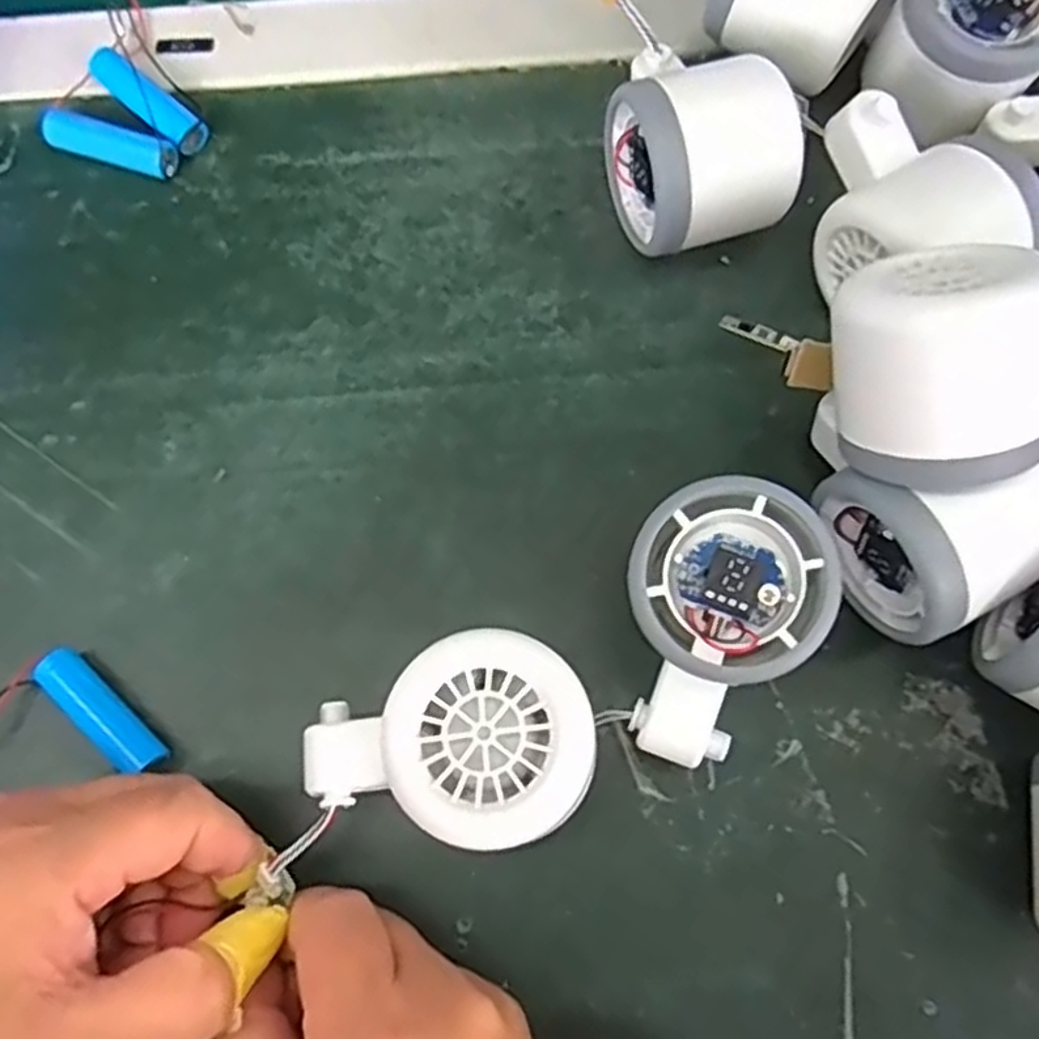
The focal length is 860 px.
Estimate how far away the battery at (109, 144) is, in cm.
33.3
